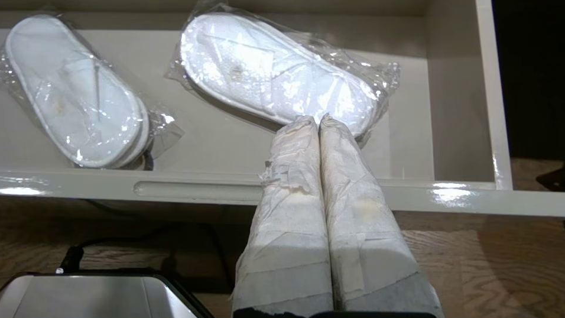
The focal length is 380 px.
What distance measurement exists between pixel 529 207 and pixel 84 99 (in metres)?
0.487

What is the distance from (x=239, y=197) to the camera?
29.1cm

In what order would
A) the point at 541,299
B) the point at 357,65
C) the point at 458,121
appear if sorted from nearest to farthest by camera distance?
the point at 458,121 < the point at 357,65 < the point at 541,299

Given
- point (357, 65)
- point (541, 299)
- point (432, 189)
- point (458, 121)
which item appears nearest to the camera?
point (432, 189)

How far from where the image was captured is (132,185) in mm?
292

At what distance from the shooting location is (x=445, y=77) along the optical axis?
46.4cm

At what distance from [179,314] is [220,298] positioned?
0.248m

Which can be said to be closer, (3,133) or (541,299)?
(3,133)

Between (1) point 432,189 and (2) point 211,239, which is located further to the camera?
(2) point 211,239

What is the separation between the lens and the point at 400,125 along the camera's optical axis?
0.511 metres

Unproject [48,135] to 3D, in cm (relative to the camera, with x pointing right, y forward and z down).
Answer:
(-32.0, 52.0, -3.3)

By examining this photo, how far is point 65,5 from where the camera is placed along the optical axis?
55.1 cm

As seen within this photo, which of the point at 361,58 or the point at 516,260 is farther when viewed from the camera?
the point at 516,260

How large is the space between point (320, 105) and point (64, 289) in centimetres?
48.9

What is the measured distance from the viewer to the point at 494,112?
36.2cm

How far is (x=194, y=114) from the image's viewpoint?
0.522 m

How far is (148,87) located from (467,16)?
41.2 cm

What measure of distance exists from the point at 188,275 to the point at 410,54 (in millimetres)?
634

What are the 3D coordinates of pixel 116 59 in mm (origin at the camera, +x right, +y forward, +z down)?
(-239, 547, -143)

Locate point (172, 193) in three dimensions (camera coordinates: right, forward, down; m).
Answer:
(-0.083, 0.292, 0.026)

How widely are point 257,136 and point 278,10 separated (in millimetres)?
191

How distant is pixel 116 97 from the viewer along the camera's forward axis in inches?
18.83

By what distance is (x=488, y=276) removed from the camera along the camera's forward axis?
820mm
